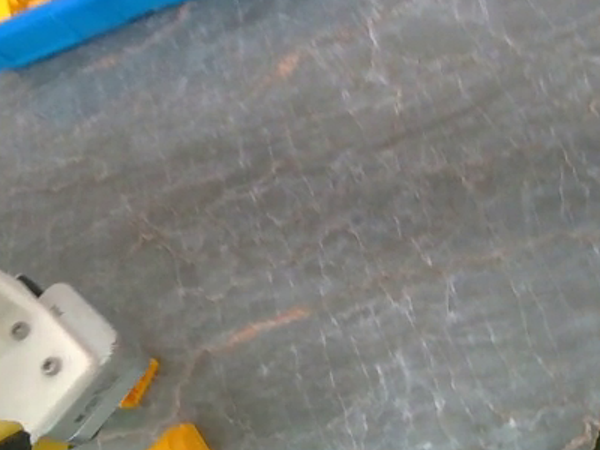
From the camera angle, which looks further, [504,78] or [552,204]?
[504,78]

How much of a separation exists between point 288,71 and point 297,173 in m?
0.076

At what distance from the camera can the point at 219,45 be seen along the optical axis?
427 millimetres

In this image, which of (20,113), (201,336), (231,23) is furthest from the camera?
(20,113)

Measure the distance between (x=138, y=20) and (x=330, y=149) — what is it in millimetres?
216

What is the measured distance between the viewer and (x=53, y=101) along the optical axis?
482 mm

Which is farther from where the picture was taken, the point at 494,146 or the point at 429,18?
the point at 429,18

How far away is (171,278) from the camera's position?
0.383 m

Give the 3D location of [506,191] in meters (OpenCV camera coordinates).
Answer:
(0.111, -0.018, 0.313)

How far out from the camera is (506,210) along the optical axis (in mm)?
310

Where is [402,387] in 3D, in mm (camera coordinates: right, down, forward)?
(54, 85, 304)

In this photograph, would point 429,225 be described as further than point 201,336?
No

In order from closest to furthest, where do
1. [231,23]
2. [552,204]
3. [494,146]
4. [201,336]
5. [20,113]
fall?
[552,204] < [494,146] < [201,336] < [231,23] < [20,113]

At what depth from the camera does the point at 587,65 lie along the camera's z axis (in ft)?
1.035

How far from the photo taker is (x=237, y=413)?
0.337 meters

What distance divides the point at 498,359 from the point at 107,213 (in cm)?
28.2

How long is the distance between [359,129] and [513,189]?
0.328 ft

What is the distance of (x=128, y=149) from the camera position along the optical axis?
17.03 inches

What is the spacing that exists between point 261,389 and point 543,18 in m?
0.267

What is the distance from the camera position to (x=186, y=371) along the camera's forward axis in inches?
14.12

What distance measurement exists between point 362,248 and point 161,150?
171mm

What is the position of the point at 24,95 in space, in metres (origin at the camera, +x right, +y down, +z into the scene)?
(-0.234, -0.111, 0.500)

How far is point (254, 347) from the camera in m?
0.345
